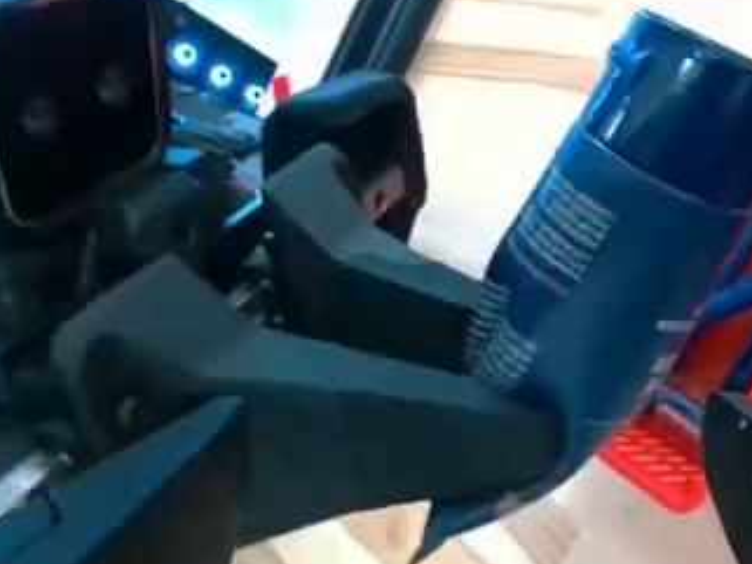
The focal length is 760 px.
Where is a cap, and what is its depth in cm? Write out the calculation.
Pixel: (696, 113)
Edges: (663, 179), (728, 49)
Size in the image = √((728 − 663)² + (179 − 49)²) = 145 px
True size ≈ 1.7 cm
Depth = focal length × true size ÷ size in the image = 760 × 1.7 ÷ 145 = 8.9 cm
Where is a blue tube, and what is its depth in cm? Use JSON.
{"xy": [629, 221], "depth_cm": 10.3}
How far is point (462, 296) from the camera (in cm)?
14.6
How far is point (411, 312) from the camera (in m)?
0.15
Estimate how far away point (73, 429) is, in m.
0.13
